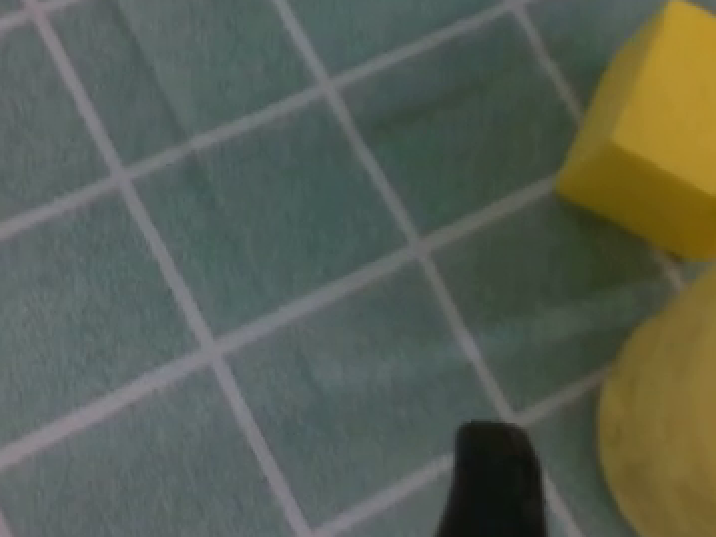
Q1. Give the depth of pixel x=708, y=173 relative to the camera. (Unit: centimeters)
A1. 22.7 centimeters

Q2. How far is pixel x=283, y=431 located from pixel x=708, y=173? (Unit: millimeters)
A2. 94 millimeters

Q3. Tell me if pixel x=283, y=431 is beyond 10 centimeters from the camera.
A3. yes

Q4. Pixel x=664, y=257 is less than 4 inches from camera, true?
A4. no

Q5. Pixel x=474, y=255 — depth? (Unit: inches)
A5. 10.0 inches

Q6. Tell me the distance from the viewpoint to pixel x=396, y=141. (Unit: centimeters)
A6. 25.7 centimeters

